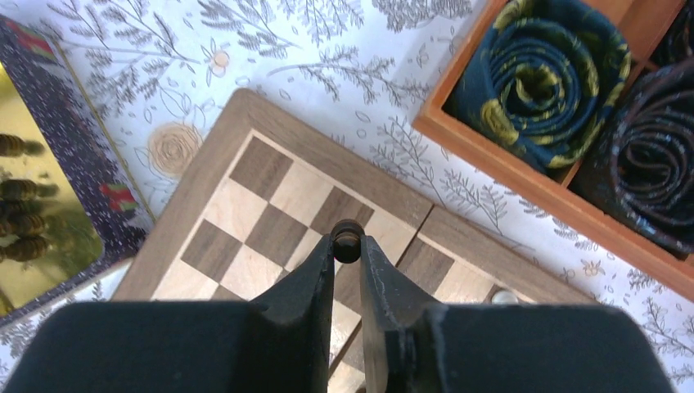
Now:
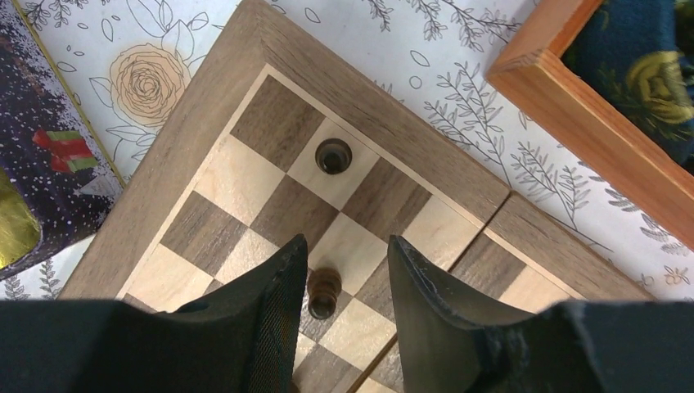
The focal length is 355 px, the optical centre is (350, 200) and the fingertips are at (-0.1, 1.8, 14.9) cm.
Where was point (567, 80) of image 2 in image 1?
[448, 122]
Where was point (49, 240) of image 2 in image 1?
[108, 254]
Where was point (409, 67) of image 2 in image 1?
[356, 123]
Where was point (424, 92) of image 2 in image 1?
[368, 140]
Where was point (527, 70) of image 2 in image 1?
[424, 119]
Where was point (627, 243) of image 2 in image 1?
[546, 243]
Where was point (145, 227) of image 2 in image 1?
[170, 248]
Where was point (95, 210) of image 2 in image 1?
[136, 237]
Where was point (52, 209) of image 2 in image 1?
[110, 233]
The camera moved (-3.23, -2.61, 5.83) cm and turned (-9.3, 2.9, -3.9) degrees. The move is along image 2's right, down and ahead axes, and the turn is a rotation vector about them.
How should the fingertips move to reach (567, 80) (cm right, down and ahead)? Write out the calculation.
In image 1: (448, 122)
Lens distortion: small
Without the rotation = (448, 122) rotated by (9.3, -2.9, 3.9) degrees = (440, 67)
Disparity in x = 440 - 567 = -127 px
Pixels from centre = 440 - 350 = 90 px
Depth = (focal length * move right - pixels from centre * move ahead) / disparity = (355 * (-3.23) - 90 * 5.83) / (-127) = (-1146.65 - 524.7) / (-127) = -1671.35 / (-127) = 13.2 cm
Right of the camera = (x - centre x) * depth / focal length = (567 - 350) * 13.2 / 355 = 8.1 cm
Down from the camera = (y - centre y) * depth / focal length = (80 - 200) * 13.2 / 355 = -4.5 cm
Offset = (right, down, depth) - fingertips = (8.1, -4.5, 13.2) - (-0.1, 1.8, 14.9) = (8.2, -6.3, -1.7) cm
Between the fingers? no
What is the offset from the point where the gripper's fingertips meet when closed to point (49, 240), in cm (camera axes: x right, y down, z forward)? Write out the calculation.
In image 1: (108, 254)
Lens distortion: small
Without the rotation = (108, 254) rotated by (9.3, -2.9, 3.9) degrees = (82, 179)
Disparity in y = 179 - 240 = -61 px
Pixels from centre = 179 - 200 = -21 px
Depth = (focal length * move down - pixels from centre * move ahead) / disparity = (355 * (-2.61) - (-21) * 5.83) / (-61) = (-926.55 - (-122.43)) / (-61) = -804.12 / (-61) = 13.2 cm
Right of the camera ≈ -11.4 cm
Down from the camera ≈ 1.5 cm
Offset = (right, down, depth) - fingertips = (-11.4, 1.5, 13.2) - (-0.1, 1.8, 14.9) = (-11.3, -0.3, -1.7) cm
Between the fingers? no
